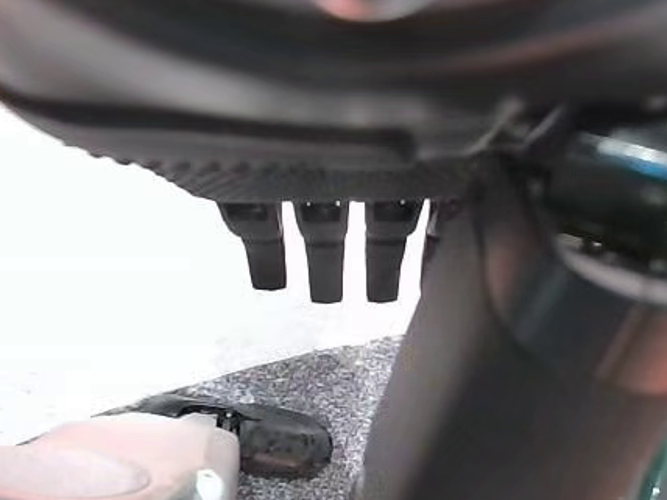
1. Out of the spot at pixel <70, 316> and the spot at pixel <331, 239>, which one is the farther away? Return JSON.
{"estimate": "spot at pixel <70, 316>"}
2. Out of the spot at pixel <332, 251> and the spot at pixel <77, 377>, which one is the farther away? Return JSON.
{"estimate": "spot at pixel <77, 377>"}
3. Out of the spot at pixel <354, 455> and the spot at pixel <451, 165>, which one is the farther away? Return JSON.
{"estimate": "spot at pixel <354, 455>"}
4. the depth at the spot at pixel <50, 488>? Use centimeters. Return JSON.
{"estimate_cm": 15.5}
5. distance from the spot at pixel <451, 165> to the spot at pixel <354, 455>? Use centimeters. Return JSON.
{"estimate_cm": 47.9}
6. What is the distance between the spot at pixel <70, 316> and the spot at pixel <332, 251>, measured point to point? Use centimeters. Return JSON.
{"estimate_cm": 44.1}
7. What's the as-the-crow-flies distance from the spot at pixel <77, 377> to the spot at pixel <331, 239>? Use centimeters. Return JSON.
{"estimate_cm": 43.7}
